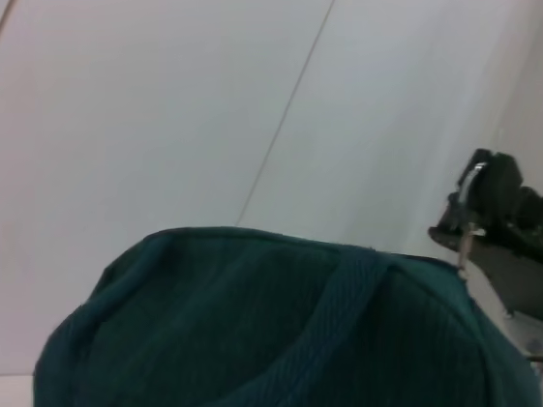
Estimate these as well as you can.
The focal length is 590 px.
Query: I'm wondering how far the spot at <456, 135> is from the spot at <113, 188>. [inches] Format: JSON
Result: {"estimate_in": 35.2}
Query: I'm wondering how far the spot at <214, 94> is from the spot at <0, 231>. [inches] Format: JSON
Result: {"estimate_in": 9.3}
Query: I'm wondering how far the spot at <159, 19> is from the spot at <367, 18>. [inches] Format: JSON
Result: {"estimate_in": 13.8}
